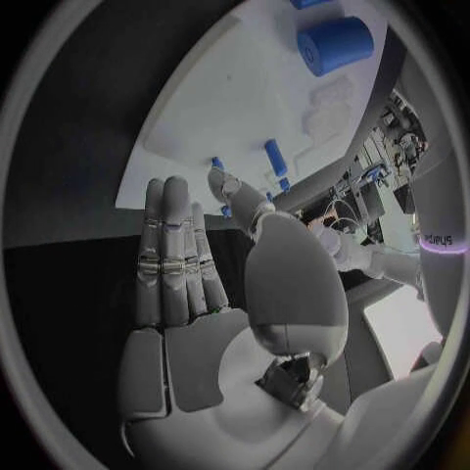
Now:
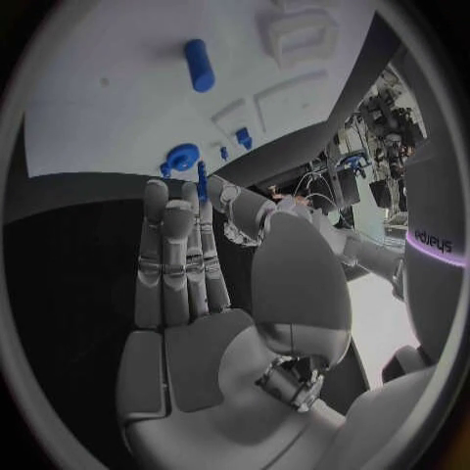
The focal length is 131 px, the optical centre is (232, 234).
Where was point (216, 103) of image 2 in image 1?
[270, 166]
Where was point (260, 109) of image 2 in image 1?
[297, 163]
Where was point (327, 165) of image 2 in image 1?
[350, 183]
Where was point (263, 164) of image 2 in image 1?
[295, 196]
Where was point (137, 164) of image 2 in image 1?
[206, 207]
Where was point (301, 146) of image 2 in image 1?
[325, 177]
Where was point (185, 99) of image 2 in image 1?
[252, 166]
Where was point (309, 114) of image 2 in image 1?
[331, 156]
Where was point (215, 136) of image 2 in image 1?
[264, 185]
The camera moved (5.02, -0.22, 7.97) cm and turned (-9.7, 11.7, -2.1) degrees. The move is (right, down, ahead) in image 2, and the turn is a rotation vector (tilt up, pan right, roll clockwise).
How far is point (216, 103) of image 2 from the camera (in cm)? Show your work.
Same point in image 1: (270, 166)
Lens distortion: too large to triangulate
Depth ≈ 13.6 cm
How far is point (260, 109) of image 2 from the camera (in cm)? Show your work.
Same point in image 1: (297, 163)
Lens distortion: too large to triangulate
Depth ≈ 16.7 cm
